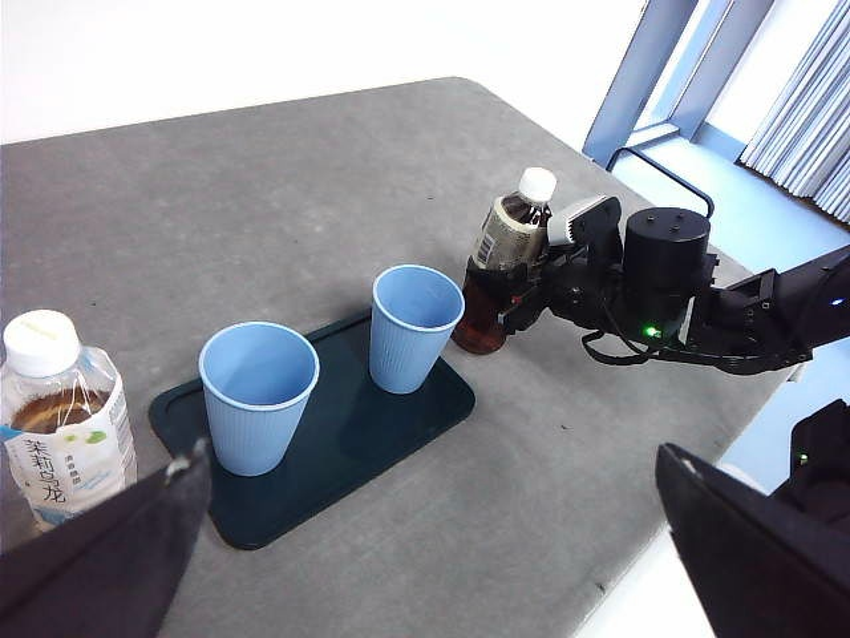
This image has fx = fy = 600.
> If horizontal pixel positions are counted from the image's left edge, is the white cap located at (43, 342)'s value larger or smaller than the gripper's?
smaller
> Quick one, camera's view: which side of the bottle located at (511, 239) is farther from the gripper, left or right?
right
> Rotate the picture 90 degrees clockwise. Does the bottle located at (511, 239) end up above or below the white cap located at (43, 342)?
below
